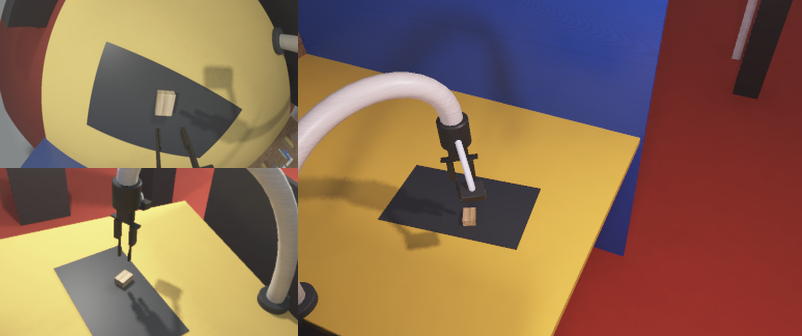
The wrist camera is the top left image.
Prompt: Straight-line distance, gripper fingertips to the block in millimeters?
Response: roughly 69 millimetres

